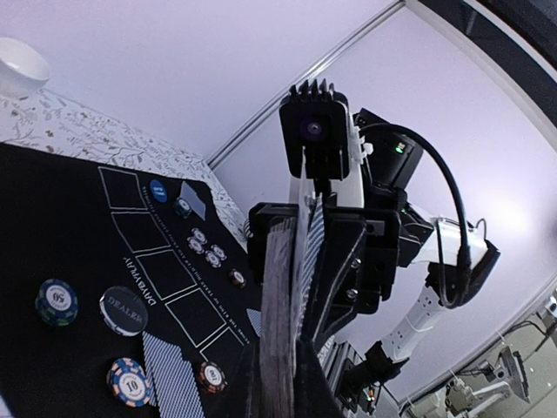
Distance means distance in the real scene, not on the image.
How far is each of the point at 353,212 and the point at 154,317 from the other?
0.274 metres

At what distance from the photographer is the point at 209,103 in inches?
30.73

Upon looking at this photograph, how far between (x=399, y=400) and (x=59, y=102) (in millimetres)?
1170

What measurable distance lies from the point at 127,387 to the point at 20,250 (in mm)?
168

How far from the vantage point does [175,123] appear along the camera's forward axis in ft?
2.476

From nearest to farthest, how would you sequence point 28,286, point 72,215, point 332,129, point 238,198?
point 332,129, point 28,286, point 72,215, point 238,198

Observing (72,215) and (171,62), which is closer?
(72,215)

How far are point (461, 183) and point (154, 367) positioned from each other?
0.862 meters

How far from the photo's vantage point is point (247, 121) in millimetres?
970

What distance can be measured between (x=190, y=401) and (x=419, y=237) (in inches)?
11.75

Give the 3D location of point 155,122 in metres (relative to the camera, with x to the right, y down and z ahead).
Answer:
(-0.310, -0.213, 0.702)

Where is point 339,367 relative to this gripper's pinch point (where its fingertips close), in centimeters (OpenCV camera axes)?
(15.5, 34.1, 54.1)

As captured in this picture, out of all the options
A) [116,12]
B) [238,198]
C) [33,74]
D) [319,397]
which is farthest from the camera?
[238,198]

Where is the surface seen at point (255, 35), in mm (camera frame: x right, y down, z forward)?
(-52, -433, 671)

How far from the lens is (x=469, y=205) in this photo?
0.736m

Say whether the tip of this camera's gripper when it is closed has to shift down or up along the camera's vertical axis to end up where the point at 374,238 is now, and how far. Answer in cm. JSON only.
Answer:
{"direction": "up", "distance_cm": 3.1}

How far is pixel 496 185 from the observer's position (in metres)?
0.711

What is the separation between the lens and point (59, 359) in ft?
0.607

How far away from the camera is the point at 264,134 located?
3.223 ft

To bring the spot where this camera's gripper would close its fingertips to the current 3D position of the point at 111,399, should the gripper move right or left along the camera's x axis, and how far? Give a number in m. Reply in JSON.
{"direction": "left", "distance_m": 0.147}

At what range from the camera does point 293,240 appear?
105mm

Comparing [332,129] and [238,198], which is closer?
[332,129]

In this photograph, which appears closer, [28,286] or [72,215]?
[28,286]

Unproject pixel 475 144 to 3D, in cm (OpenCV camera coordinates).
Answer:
(60.1, -18.2, 74.3)

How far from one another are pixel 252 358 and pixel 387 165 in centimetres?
19.7

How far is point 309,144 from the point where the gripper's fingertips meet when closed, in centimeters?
10.6

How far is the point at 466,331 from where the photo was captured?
2.284ft
